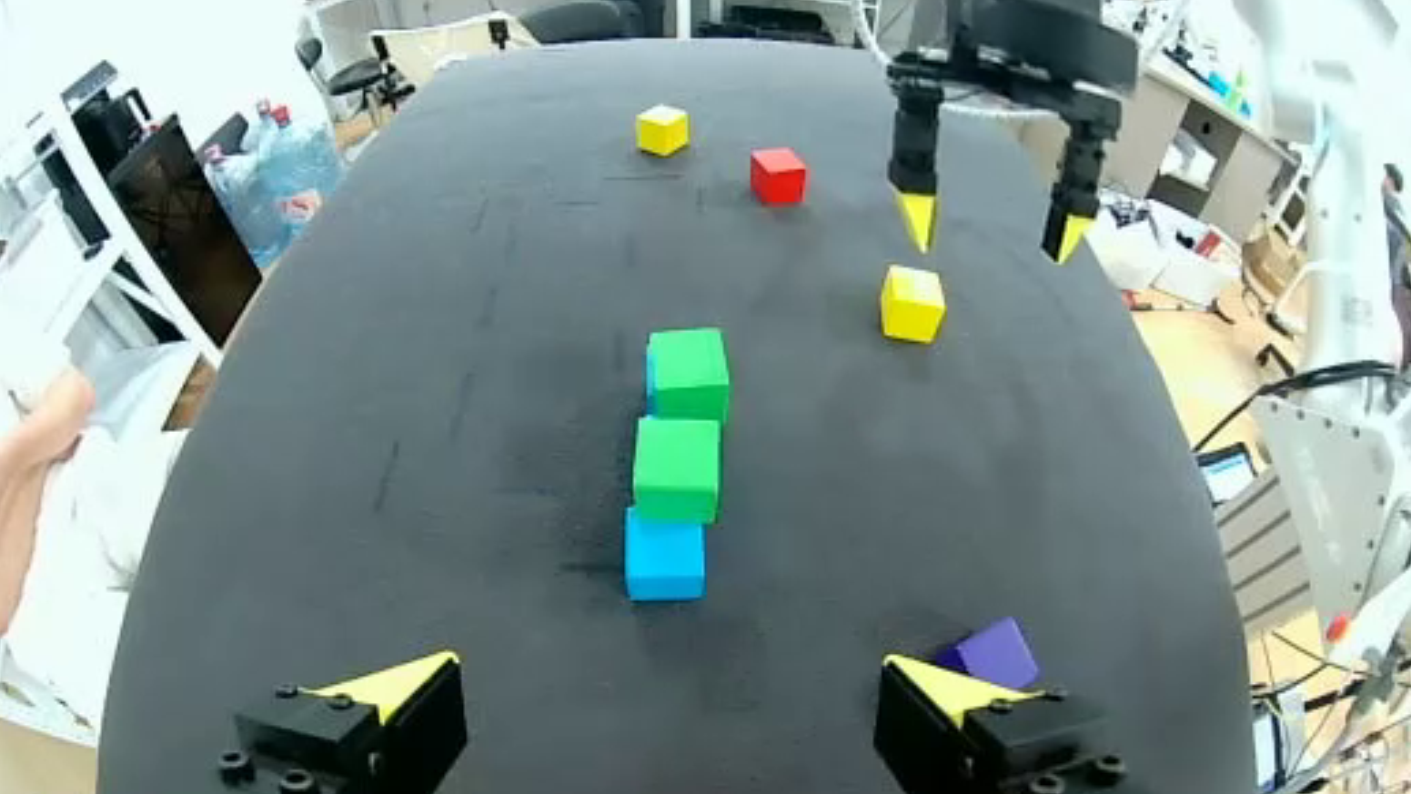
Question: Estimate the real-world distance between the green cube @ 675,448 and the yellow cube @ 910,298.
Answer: 0.17 metres

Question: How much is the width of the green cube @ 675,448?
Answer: 0.03 metres

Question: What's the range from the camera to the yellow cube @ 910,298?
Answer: 0.29 metres

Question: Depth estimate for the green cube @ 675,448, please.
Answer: 0.21 metres

